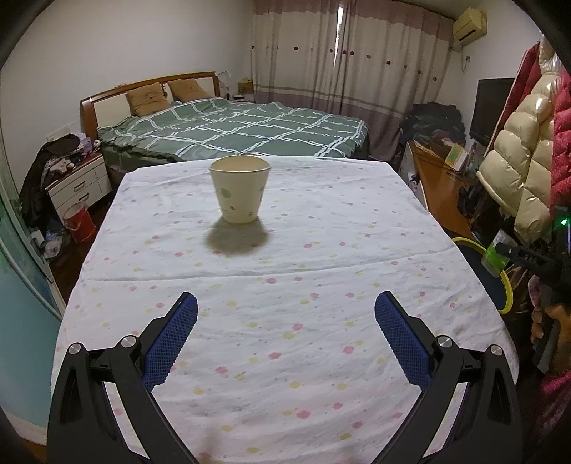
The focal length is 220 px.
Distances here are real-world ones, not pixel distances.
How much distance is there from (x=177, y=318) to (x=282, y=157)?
43.3 cm

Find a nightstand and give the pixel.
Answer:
(77, 184)

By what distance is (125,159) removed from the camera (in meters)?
1.206

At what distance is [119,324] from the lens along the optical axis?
17.6 centimetres

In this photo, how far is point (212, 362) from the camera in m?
0.168

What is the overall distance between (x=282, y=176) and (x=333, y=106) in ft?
9.491

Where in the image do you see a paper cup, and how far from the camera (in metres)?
[240, 191], 0.281 metres

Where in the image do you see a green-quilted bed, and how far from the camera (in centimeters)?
(243,132), 132.0 centimeters

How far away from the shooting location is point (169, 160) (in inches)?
41.47

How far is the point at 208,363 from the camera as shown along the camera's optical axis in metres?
0.166

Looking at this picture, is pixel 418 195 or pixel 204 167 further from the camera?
pixel 418 195

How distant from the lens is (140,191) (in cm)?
36.5

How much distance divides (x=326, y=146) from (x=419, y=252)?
952mm

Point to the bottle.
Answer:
(495,254)

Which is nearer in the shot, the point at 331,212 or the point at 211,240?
the point at 211,240

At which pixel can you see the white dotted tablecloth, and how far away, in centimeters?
(286, 286), 24.3 centimeters

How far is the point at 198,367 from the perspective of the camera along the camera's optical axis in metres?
0.161

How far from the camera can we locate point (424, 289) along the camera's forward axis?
0.246m

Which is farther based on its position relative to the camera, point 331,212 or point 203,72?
point 203,72

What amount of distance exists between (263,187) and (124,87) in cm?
239.0

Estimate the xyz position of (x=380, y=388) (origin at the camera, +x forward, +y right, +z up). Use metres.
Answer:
(0.154, 0.092, -0.144)

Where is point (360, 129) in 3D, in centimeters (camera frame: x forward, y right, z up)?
(170.5, 68.6, 93.5)

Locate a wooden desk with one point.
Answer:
(439, 186)
